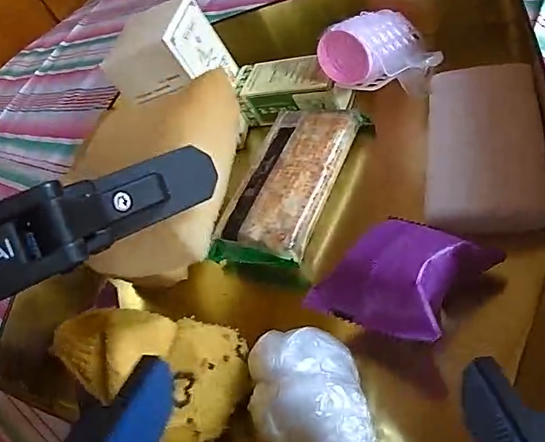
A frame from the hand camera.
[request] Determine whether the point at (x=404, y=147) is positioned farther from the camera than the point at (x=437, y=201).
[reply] yes
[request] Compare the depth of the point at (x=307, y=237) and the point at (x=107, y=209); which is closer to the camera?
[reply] the point at (x=107, y=209)
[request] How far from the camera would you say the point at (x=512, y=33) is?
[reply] 25.9 centimetres
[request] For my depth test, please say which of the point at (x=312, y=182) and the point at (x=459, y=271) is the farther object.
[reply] the point at (x=312, y=182)
